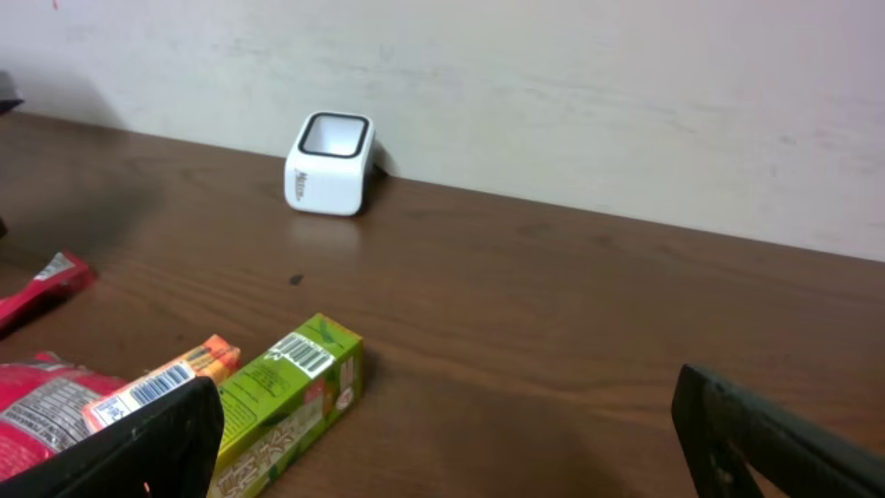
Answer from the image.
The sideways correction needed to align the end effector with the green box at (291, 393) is 75 mm to the left.
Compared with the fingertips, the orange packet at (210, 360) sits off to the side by 124 mm to the left.
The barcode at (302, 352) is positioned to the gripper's left.
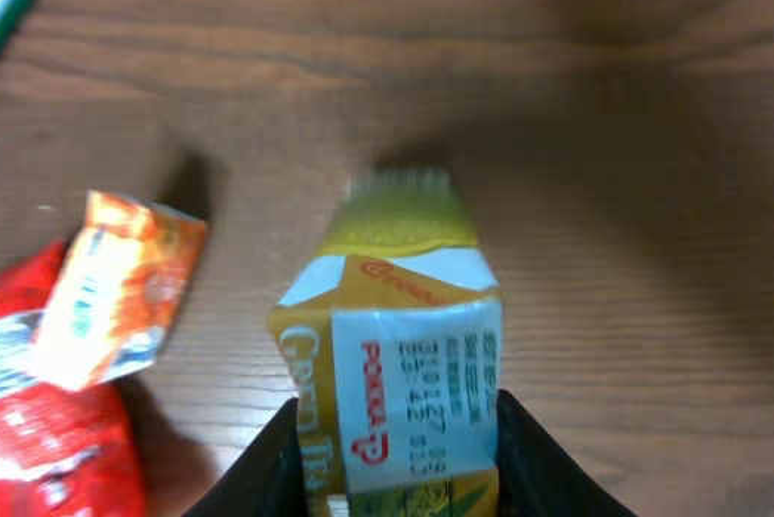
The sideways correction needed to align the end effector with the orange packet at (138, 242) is 93 mm to the left.
